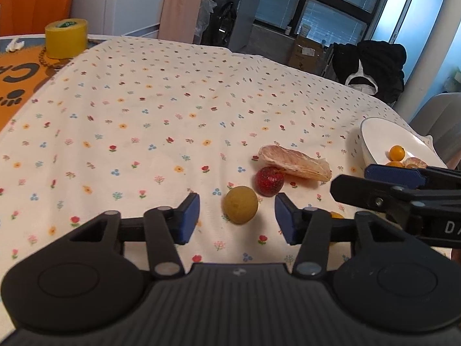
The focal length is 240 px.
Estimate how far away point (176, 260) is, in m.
0.06
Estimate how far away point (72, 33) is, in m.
0.29
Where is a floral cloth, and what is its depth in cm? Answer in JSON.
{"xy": [142, 123], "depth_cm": 23.2}
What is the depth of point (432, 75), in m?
0.95
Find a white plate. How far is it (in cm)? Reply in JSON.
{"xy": [380, 134], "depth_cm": 31.9}
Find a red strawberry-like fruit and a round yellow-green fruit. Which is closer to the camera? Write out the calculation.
Red strawberry-like fruit: pixel (268, 178), depth: about 20.1 cm
Round yellow-green fruit: pixel (240, 202), depth: about 17.1 cm
Compare the depths: 17.1 < 20.1
Closer to the camera: round yellow-green fruit
